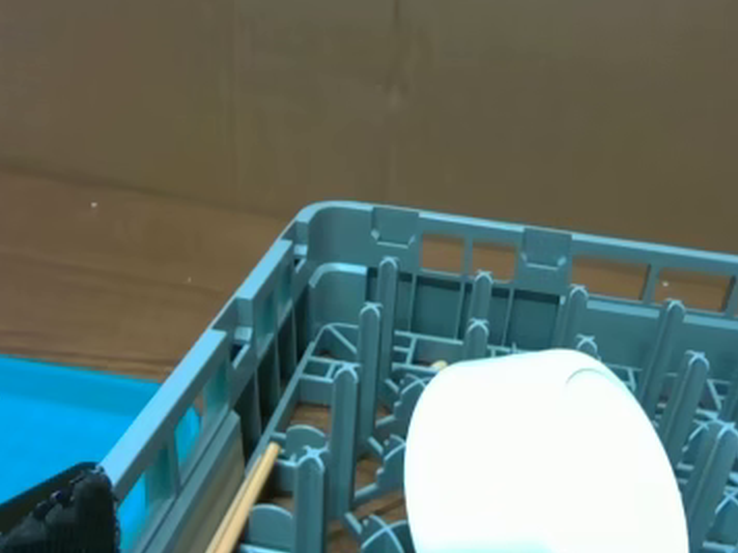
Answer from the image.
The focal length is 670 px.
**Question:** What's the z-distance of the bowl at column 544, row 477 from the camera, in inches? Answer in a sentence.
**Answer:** The z-distance from the camera to the bowl at column 544, row 477 is 7.8 in.

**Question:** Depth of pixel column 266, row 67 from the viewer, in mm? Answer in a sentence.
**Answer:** Pixel column 266, row 67 lies at roughly 610 mm from the camera.

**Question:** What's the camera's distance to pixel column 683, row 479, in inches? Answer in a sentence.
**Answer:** The camera is separated from pixel column 683, row 479 by 13.5 in.

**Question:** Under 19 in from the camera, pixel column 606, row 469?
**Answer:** yes

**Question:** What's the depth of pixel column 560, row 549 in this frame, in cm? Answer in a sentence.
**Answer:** Measured from the camera, pixel column 560, row 549 is 19.1 cm away.

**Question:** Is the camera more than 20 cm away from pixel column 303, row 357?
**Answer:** yes

